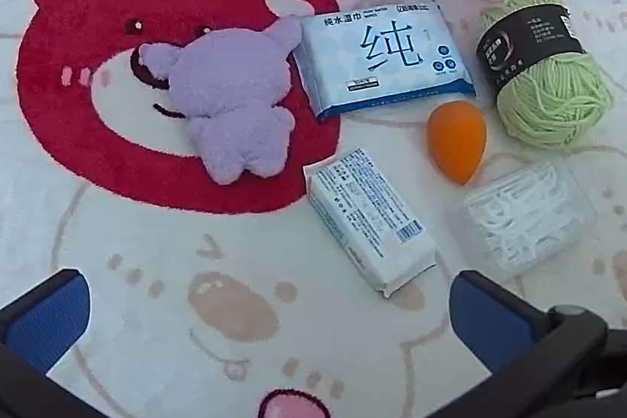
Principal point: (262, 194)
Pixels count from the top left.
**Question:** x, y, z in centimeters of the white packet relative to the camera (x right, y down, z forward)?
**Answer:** (6.1, 5.1, 32.0)

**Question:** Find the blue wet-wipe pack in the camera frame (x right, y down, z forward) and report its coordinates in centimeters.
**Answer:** (8.4, -6.0, 38.5)

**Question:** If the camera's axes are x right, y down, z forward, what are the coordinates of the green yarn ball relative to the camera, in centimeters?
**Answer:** (18.5, -4.6, 33.3)

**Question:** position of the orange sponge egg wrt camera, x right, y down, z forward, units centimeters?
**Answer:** (12.4, -0.1, 34.6)

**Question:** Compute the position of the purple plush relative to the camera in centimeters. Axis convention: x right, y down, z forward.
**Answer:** (-2.0, -2.4, 34.0)

